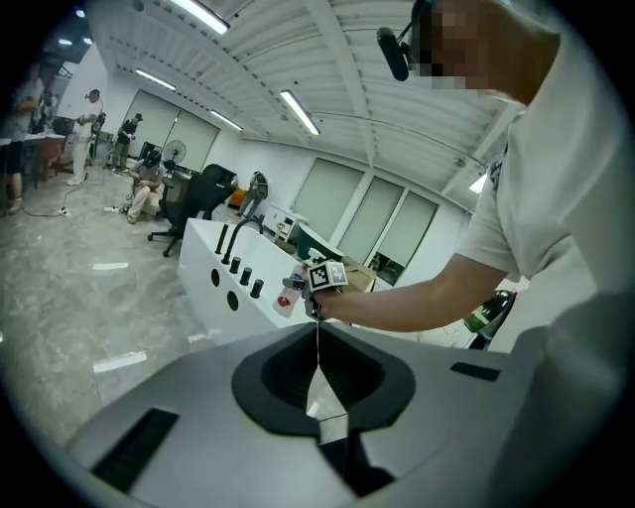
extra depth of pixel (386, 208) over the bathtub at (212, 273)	2.3 m
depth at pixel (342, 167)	3.5 m
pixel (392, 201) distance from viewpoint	3.0 m
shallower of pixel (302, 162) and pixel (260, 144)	pixel (302, 162)
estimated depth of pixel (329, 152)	3.4 m
